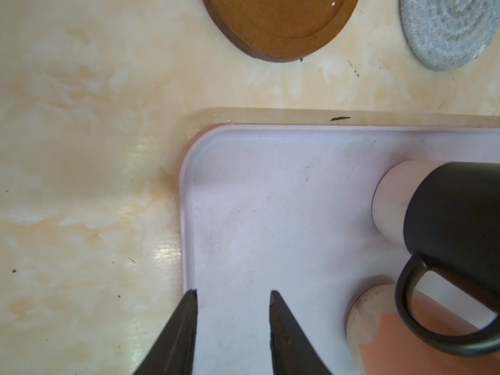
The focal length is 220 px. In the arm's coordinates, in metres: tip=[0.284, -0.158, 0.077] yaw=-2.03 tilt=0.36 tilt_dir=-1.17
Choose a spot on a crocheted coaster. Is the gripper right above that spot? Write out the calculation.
Crocheted coaster: pixel (451, 18)
Going straight down, the gripper lands at: (209, 235)
Error right in the picture ≈ 0.190 m
Error up in the picture ≈ 0.148 m
Picture right, in the arm's axes = (cos(yaw), sin(yaw)) = (cos(-2.03), sin(-2.03)) = (-0.443, -0.896)
Picture up, in the arm's axes = (-sin(yaw), cos(yaw)) = (0.896, -0.443)
Move = error right × picture right + error up × picture up = 0.190 × (-0.443, -0.896) + 0.148 × (0.896, -0.443) = (0.048, -0.236) m
New position = tip + move = (0.284, -0.158) + (0.048, -0.236) = (0.332, -0.394) m
Length of the move = √(0.048² + (-0.236)²) = 0.241 m
Lined up (within 0.02 m)? 0.241 ≥ 0.02, so no
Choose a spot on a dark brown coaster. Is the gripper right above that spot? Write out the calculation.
Dark brown coaster: pixel (279, 22)
Going straight down, the gripper lands at: (209, 235)
Error right in the picture ≈ 0.046 m
Error up in the picture ≈ 0.130 m
Picture right, in the arm's axes = (cos(yaw), sin(yaw)) = (cos(-2.03), sin(-2.03)) = (-0.443, -0.896)
Picture up, in the arm's axes = (-sin(yaw), cos(yaw)) = (0.896, -0.443)
Move = error right × picture right + error up × picture up = 0.046 × (-0.443, -0.896) + 0.130 × (0.896, -0.443) = (0.096, -0.099) m
New position = tip + move = (0.284, -0.158) + (0.096, -0.099) = (0.380, -0.257) m
Length of the move = √(0.096² + (-0.099)²) = 0.138 m
Lined up (within 0.02 m)? 0.138 ≥ 0.02, so no
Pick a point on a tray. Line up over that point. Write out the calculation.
Tray: pixel (277, 186)
Going straight down, the gripper lands at: (209, 235)
Error right in the picture ≈ 0.052 m
Error up in the picture ≈ 0.030 m
Picture right, in the arm's axes = (cos(yaw), sin(yaw)) = (cos(-2.03), sin(-2.03)) = (-0.443, -0.896)
Picture up, in the arm's axes = (-sin(yaw), cos(yaw)) = (0.896, -0.443)
Move = error right × picture right + error up × picture up = 0.052 × (-0.443, -0.896) + 0.030 × (0.896, -0.443) = (0.004, -0.060) m
New position = tip + move = (0.284, -0.158) + (0.004, -0.060) = (0.288, -0.218) m
Length of the move = √(0.004² + (-0.060)²) = 0.060 m
Lined up before the move (within 0.02 m)? 0.060 ≥ 0.02, so no
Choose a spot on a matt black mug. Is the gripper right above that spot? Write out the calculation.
Matt black mug: pixel (464, 214)
Going straight down, the gripper lands at: (209, 235)
Error right in the picture ≈ 0.141 m
Error up in the picture ≈ 0.023 m
Picture right, in the arm's axes = (cos(yaw), sin(yaw)) = (cos(-2.03), sin(-2.03)) = (-0.443, -0.896)
Picture up, in the arm's axes = (-sin(yaw), cos(yaw)) = (0.896, -0.443)
Move = error right × picture right + error up × picture up = 0.141 × (-0.443, -0.896) + 0.023 × (0.896, -0.443) = (-0.042, -0.137) m
New position = tip + move = (0.284, -0.158) + (-0.042, -0.137) = (0.242, -0.295) m
Length of the move = √((-0.042)² + (-0.137)²) = 0.143 m
Lined up (within 0.02 m)? 0.143 ≥ 0.02, so no
